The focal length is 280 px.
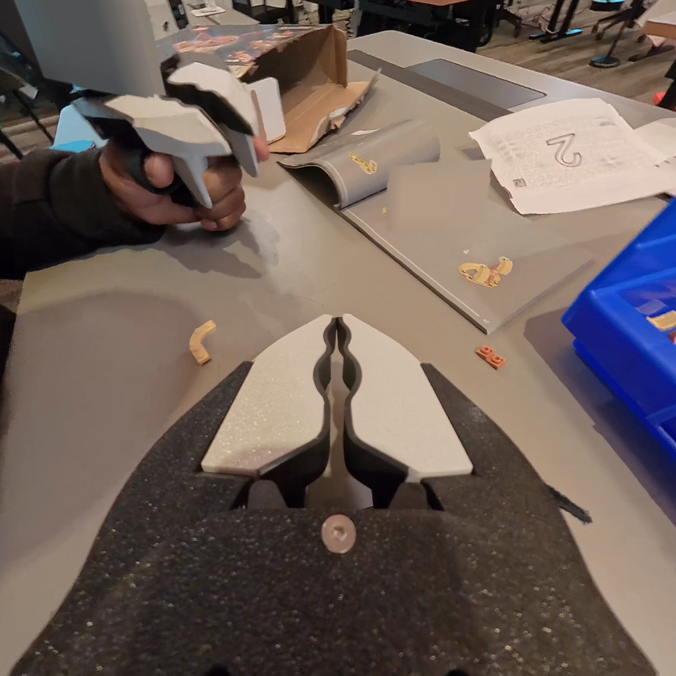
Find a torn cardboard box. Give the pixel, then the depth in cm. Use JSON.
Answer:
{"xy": [311, 91], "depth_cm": 49.2}

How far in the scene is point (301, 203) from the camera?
1.010ft

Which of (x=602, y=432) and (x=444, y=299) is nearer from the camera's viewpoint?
(x=602, y=432)

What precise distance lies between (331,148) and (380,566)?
0.403 metres

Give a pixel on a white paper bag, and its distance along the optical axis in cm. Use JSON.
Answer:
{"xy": [570, 153], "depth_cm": 29.9}

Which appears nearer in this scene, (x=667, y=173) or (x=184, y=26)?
(x=667, y=173)

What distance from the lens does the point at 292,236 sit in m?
0.276

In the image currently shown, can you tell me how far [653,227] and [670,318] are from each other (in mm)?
100

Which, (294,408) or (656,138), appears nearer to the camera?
(294,408)

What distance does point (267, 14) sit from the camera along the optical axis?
3175 mm

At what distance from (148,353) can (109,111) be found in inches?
5.90

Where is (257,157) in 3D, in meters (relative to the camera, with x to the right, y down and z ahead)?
(-0.063, -0.140, 0.221)

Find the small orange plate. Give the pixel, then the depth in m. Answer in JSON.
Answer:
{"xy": [491, 357], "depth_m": 0.186}

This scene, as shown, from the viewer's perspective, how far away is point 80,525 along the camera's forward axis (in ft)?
0.496

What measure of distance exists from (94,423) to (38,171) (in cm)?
23.6

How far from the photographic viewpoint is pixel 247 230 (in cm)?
28.9

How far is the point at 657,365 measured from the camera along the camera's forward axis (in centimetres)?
12.6

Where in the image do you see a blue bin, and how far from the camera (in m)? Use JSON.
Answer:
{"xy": [621, 351], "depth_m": 0.139}

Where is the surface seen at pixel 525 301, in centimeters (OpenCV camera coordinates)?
(13.7, -2.6, 20.8)

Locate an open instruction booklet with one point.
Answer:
(439, 241)

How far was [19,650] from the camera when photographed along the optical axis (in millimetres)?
125

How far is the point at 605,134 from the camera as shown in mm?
304
